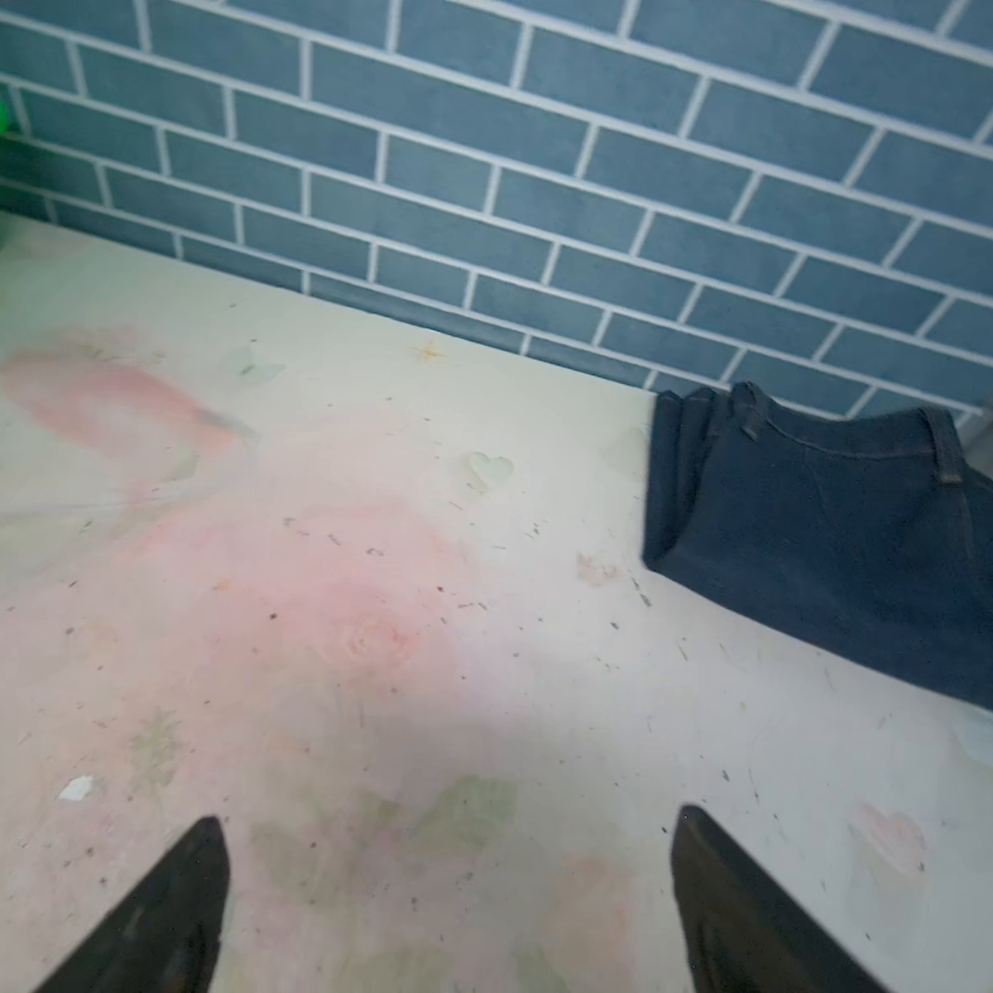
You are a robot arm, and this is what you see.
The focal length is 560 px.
Is the fingertip distance to the denim at (839, 529) shorter than 0.7 metres?
A) No
B) Yes
B)
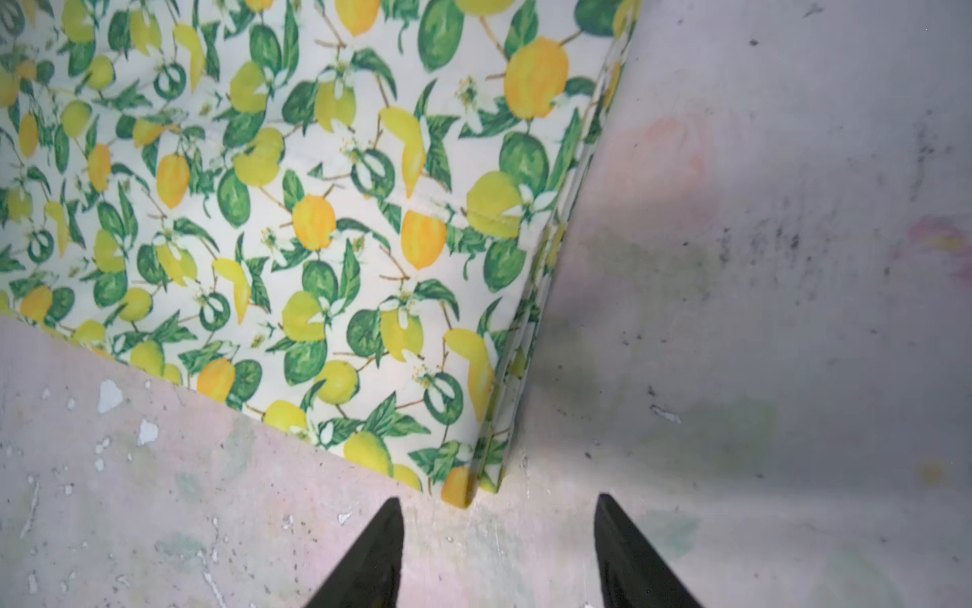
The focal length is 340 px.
Is the fingertip distance to the fabric at (291, 182) shorter than 0.3 metres?
A) No
B) Yes
B)
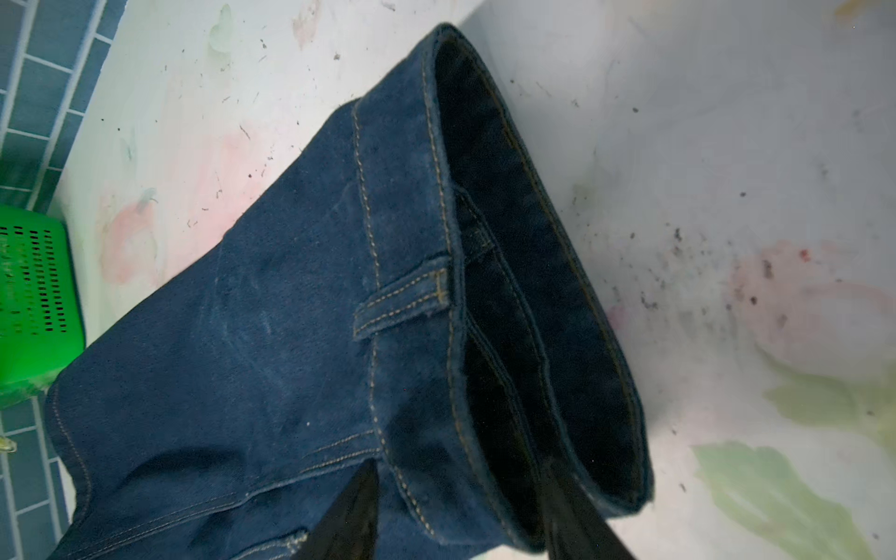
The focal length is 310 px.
Is the fingertip distance to the denim at (387, 323) shorter than 0.021 metres?
A) No
B) Yes
A)
